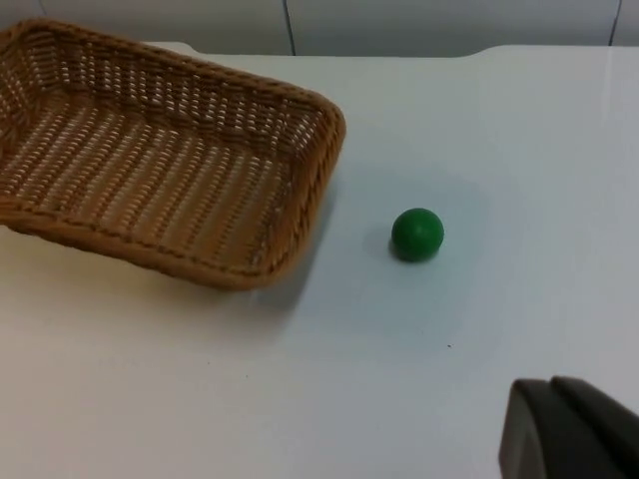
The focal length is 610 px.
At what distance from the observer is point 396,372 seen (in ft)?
1.471

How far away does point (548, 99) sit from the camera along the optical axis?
0.652 m

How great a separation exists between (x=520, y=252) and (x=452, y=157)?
14.0cm

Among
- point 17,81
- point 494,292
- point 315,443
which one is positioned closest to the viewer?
point 315,443

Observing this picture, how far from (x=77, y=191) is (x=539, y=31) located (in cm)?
56.7

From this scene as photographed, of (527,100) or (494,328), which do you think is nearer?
(494,328)

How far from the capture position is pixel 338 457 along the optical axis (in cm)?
41.0

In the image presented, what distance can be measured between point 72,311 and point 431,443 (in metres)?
0.321

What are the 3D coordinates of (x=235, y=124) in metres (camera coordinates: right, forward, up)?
(-0.080, 0.587, 0.128)

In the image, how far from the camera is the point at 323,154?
0.519 meters

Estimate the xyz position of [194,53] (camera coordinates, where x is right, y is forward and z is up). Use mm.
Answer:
(-167, 827, 275)

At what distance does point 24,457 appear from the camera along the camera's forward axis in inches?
17.31

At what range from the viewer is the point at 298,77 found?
2.449 ft

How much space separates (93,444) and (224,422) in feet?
0.311

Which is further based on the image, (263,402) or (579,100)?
(579,100)

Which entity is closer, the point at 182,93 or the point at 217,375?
the point at 217,375

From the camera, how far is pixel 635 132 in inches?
23.55

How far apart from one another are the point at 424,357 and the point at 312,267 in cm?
13.1

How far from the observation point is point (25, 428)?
0.456 metres

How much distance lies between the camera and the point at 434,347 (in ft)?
1.506

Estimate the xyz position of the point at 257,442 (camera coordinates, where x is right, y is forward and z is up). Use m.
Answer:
(-0.043, 0.425, -0.129)

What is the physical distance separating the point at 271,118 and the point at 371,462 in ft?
1.066

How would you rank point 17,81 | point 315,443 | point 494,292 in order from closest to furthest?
point 315,443 < point 494,292 < point 17,81
